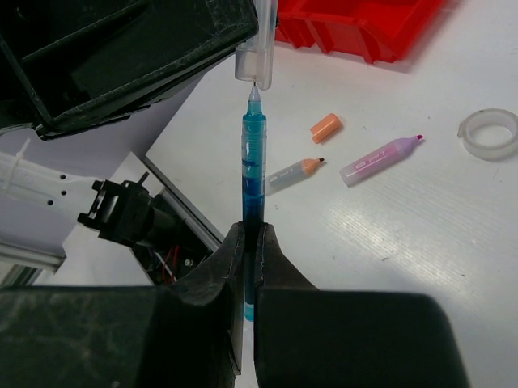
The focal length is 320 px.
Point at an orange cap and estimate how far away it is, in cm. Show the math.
Pixel: (324, 128)
Edge pixels: (312, 138), (337, 118)
Apparent span = sqrt((337 - 312)^2 + (138 - 118)^2) = 32 px
Real span ≈ 4.3 cm
Depth = focal length * real span / apparent span = 320 * 4.3 / 32 = 43.0 cm
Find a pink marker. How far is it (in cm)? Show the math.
Pixel: (398, 149)
Edge pixels: (342, 179), (423, 137)
Apparent span = sqrt((423 - 342)^2 + (179 - 137)^2) = 91 px
Real span ≈ 10.4 cm
Depth = focal length * real span / apparent span = 320 * 10.4 / 91 = 36.6 cm
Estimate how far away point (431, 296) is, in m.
0.301
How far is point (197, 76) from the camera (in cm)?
13.4
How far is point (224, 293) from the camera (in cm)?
7.0
